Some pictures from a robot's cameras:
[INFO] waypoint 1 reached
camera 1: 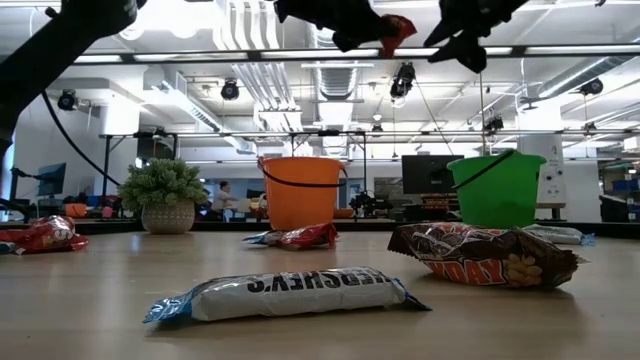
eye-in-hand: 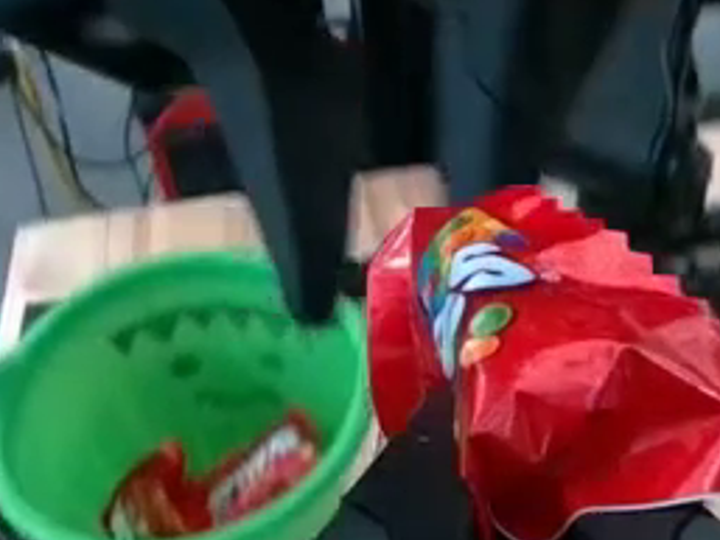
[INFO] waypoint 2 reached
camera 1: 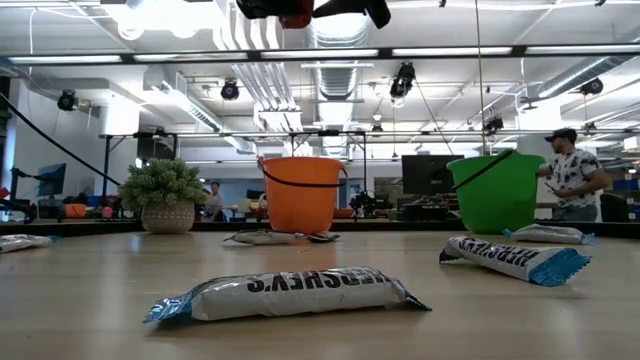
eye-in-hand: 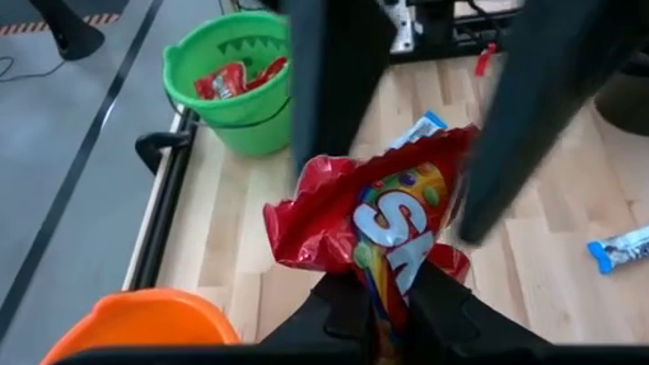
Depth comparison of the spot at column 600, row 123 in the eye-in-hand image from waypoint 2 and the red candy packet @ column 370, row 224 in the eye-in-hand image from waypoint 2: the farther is the spot at column 600, row 123 in the eye-in-hand image from waypoint 2.
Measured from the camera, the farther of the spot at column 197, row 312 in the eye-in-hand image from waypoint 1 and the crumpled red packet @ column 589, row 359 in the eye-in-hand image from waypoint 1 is the spot at column 197, row 312 in the eye-in-hand image from waypoint 1.
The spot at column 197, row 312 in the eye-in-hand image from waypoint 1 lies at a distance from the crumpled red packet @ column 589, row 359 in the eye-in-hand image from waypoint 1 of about 0.395 meters.
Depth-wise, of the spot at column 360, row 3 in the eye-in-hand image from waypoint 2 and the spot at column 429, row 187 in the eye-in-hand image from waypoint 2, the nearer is the spot at column 429, row 187 in the eye-in-hand image from waypoint 2.
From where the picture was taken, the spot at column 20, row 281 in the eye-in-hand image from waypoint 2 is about 1.557 meters away.
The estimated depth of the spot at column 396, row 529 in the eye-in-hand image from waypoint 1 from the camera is 0.070 meters.
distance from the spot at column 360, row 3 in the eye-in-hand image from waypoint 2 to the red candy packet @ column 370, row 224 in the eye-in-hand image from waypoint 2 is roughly 0.071 meters
